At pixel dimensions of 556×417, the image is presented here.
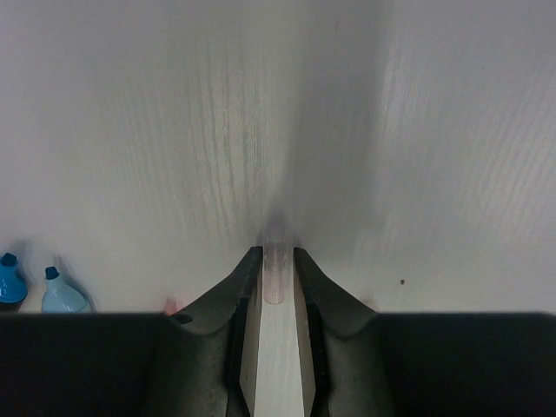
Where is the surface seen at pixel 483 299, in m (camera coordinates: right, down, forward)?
(0.089, 0.039, 0.149)

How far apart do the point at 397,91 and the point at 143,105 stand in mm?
92

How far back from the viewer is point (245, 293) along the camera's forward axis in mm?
94

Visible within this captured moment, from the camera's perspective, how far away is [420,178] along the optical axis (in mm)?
128

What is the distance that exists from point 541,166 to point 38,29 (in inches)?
7.31

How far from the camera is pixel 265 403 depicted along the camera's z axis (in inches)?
7.99

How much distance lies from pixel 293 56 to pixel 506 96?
0.072 m

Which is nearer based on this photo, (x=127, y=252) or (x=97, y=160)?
(x=97, y=160)

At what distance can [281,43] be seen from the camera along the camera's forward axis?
0.112 m

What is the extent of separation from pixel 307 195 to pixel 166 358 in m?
0.107

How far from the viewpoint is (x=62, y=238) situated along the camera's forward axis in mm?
163

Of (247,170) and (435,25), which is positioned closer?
(435,25)

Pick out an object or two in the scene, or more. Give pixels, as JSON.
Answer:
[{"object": "small clear tube", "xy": [274, 276]}]

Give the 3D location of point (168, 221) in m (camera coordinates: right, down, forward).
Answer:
(-0.050, 0.004, 0.150)

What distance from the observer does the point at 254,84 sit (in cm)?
12.0

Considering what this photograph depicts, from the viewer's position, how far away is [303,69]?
0.115 metres

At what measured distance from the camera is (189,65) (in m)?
0.119

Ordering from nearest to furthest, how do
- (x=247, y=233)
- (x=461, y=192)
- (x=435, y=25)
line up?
1. (x=435, y=25)
2. (x=461, y=192)
3. (x=247, y=233)
